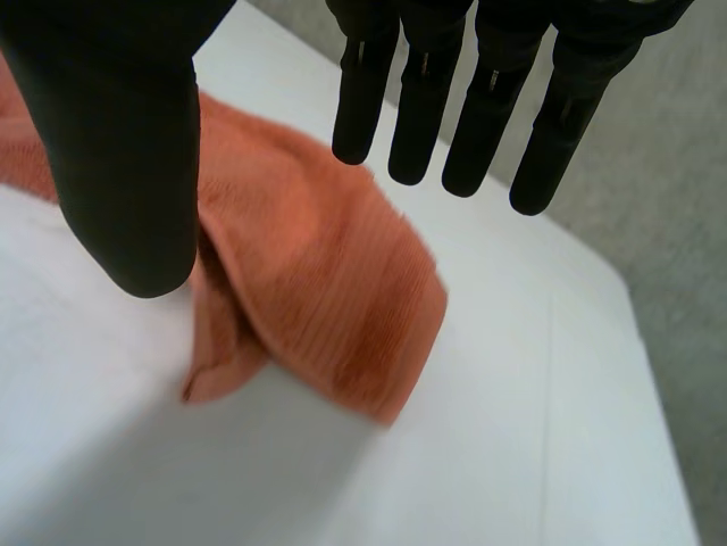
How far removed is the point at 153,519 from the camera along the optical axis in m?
0.160

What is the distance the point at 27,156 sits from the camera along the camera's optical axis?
23.0 centimetres

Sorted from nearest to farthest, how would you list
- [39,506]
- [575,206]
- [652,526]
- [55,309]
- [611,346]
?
[39,506]
[55,309]
[652,526]
[611,346]
[575,206]

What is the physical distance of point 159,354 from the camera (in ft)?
0.672

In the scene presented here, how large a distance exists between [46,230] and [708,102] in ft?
2.143

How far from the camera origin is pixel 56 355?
0.183m

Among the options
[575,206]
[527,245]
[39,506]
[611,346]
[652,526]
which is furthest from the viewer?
[575,206]

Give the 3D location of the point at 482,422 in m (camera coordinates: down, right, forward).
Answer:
(0.095, 0.076, 0.276)

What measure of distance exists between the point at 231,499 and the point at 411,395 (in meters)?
0.120

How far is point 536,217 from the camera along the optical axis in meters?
0.612

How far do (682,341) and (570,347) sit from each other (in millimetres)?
393

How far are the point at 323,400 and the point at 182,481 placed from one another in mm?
78

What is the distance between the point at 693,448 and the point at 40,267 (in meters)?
0.934

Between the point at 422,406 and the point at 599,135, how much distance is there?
1.582 ft

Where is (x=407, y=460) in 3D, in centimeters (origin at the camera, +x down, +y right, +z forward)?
(9.9, 2.5, 23.1)

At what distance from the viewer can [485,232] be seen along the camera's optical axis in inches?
18.99

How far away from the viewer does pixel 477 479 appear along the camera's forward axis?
24.4 centimetres

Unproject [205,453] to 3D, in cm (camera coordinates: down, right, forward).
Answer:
(7.6, -6.4, 18.4)

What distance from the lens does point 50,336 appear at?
0.613 feet

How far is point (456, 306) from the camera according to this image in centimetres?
35.1

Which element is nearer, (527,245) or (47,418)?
(47,418)

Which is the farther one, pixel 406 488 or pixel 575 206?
pixel 575 206

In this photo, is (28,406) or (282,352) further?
(282,352)
